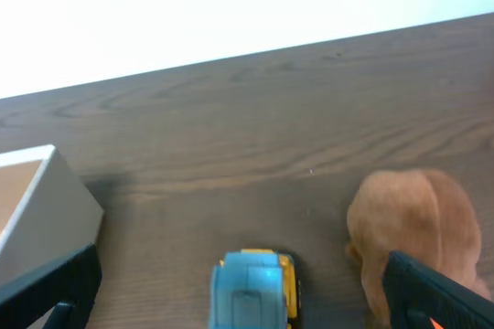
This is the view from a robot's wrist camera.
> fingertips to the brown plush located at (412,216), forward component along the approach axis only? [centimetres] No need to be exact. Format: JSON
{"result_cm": 9}
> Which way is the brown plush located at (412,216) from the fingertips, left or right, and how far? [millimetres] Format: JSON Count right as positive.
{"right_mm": 109}
